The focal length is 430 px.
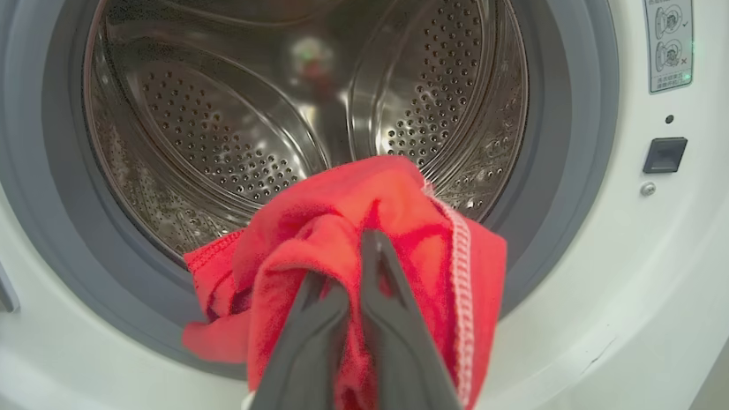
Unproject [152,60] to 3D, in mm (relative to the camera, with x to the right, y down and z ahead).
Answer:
(-272, -186, 540)

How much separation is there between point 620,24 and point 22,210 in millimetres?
328

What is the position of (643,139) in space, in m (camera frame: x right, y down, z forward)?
(0.163, -0.038, 0.248)

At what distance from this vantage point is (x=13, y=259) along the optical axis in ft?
0.780

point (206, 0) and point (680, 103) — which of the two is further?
point (206, 0)

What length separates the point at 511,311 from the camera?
30.3 centimetres

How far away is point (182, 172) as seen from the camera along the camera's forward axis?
611 millimetres

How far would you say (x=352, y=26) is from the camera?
527 millimetres

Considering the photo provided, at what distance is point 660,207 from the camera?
27.1cm

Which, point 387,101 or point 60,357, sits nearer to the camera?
point 60,357

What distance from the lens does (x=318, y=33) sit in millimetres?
535

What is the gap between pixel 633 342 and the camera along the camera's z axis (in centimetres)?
30.7

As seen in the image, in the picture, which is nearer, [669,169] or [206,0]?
[669,169]

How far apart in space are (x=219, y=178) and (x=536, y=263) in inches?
18.97

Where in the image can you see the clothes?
(336, 218)

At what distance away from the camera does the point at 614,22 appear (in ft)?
0.706

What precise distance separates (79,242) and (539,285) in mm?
289

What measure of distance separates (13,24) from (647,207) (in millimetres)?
357

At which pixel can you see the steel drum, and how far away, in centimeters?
(283,42), 53.9 centimeters
